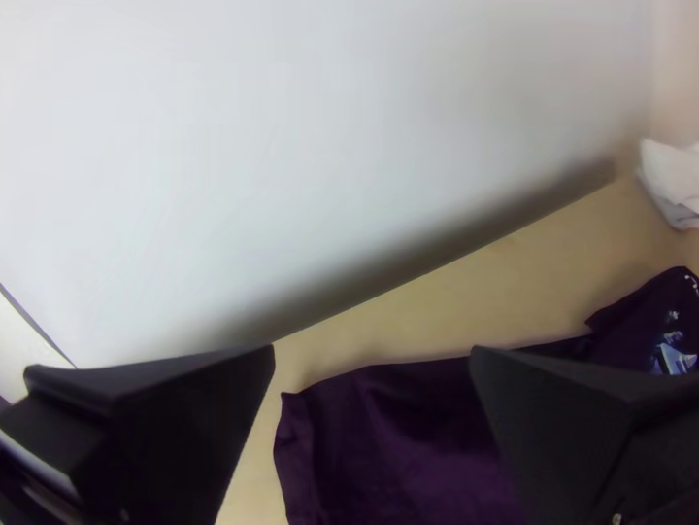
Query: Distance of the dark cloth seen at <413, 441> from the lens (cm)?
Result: approximately 30.6 cm
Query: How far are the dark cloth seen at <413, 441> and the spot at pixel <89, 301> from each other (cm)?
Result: approximately 68.2 cm
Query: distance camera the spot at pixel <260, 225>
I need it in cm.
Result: approximately 57.8 cm
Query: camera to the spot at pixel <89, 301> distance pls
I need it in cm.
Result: approximately 55.7 cm
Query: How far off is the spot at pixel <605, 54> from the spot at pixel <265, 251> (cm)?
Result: approximately 92.0 cm
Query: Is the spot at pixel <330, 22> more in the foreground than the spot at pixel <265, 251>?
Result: yes
